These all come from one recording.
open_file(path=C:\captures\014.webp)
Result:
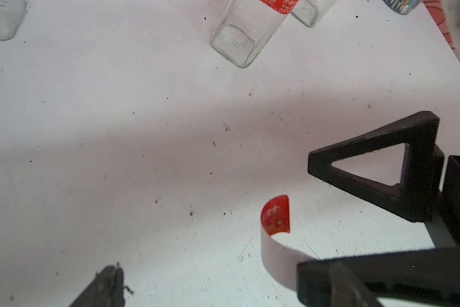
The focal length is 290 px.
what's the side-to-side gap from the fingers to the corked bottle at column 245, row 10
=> right by 0.022 m
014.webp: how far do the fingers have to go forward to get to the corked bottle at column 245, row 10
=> 0.230 m
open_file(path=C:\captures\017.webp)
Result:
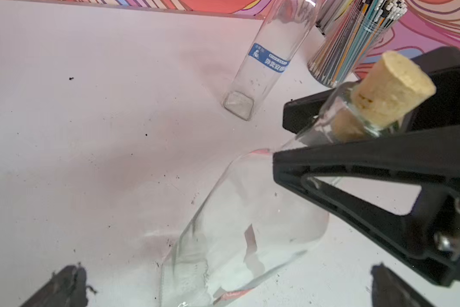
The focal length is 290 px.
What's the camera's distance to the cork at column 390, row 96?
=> 0.112 m
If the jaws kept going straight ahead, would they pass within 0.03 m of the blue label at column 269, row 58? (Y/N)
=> N
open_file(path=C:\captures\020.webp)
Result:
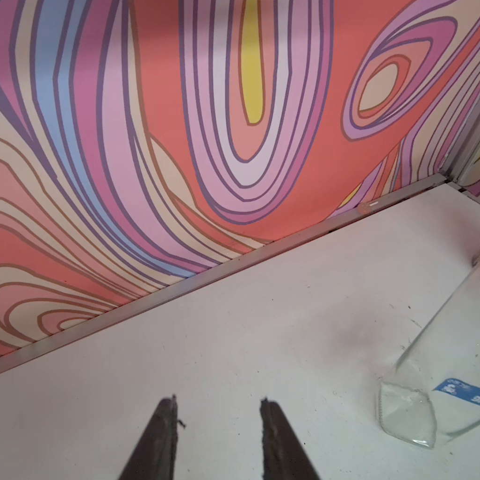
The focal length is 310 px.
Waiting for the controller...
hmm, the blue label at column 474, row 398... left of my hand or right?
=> right
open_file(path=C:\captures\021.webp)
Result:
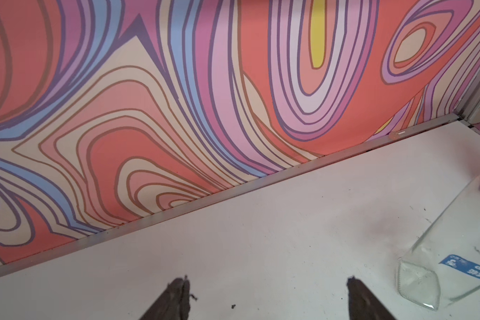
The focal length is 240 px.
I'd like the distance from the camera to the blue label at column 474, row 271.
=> 0.226 m
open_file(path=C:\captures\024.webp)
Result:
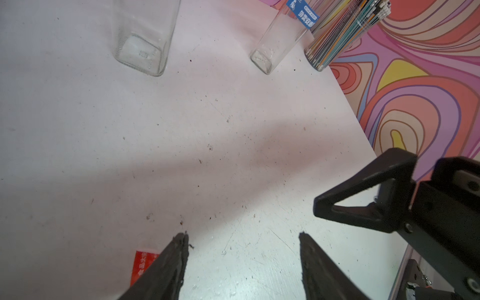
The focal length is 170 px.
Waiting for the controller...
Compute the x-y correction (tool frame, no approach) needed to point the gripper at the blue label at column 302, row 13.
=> right by 0.095 m, up by 0.144 m
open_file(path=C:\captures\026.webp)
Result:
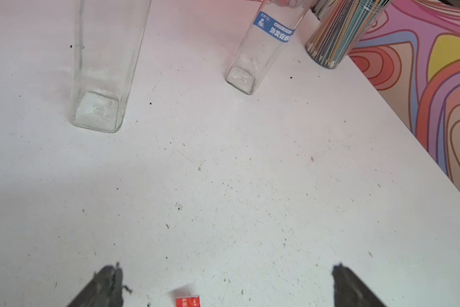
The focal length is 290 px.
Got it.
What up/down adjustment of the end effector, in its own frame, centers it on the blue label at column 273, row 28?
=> up by 0.014 m
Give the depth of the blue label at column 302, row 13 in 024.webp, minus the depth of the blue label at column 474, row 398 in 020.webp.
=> 0.041 m
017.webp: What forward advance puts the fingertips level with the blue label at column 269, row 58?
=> 0.309 m
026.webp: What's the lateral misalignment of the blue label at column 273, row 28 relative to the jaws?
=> right by 0.067 m
